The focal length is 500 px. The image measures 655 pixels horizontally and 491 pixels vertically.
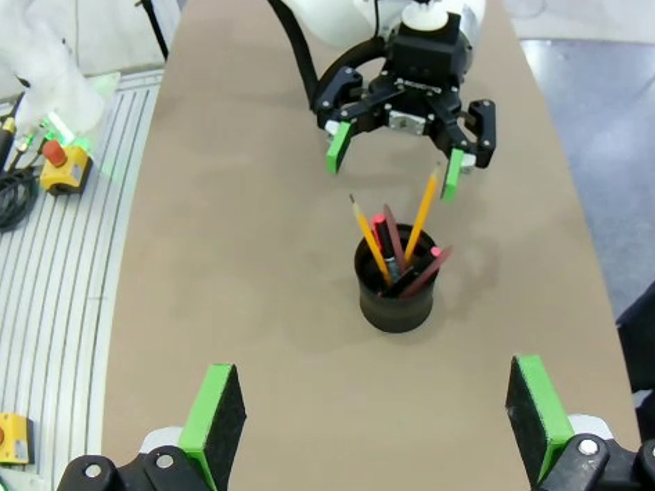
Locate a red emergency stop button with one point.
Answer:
(60, 159)

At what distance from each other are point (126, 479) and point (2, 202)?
983 mm

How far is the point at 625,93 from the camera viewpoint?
1.864 m

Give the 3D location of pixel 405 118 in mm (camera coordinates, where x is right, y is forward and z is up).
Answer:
(67, 426, 111)

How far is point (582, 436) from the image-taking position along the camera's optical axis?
0.302ft

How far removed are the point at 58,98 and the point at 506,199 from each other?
80.9 cm

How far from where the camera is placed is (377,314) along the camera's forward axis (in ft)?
1.669

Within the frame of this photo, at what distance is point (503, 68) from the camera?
71.9 cm

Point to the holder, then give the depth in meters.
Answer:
[396, 289], 0.506 meters

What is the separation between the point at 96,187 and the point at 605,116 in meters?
1.884

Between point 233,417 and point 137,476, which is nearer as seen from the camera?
point 137,476

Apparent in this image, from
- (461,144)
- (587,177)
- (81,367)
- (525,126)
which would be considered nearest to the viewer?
(461,144)

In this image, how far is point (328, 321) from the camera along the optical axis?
22.02 inches

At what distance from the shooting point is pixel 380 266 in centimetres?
50.0

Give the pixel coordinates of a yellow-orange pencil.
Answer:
(420, 213)

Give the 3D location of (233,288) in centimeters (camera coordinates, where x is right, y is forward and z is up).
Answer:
(-11.2, 59.2, -5.1)

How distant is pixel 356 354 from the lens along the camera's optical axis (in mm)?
536

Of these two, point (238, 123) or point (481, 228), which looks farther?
point (238, 123)

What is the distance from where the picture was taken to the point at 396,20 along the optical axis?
0.456 m

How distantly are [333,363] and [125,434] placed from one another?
0.255 metres
